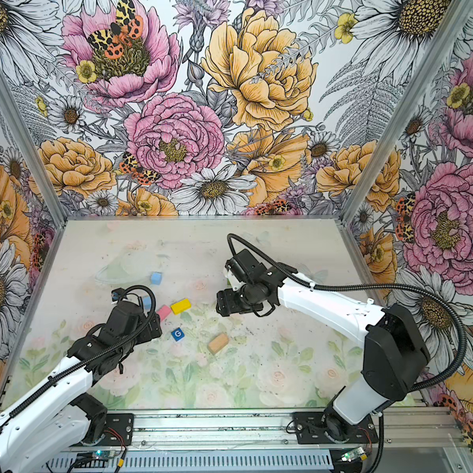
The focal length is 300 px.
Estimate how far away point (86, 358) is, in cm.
56.4
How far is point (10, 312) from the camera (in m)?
0.935
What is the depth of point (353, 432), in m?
0.698
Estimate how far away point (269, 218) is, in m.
1.293
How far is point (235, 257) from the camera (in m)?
0.697
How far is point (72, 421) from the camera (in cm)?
61.0
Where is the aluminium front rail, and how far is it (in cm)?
(256, 433), 75.8 cm
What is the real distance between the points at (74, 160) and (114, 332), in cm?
70.6
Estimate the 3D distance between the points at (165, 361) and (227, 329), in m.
0.211
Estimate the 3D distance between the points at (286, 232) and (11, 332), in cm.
103.6
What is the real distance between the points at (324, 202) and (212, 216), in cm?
46.7
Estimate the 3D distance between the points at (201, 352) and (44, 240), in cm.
73.4
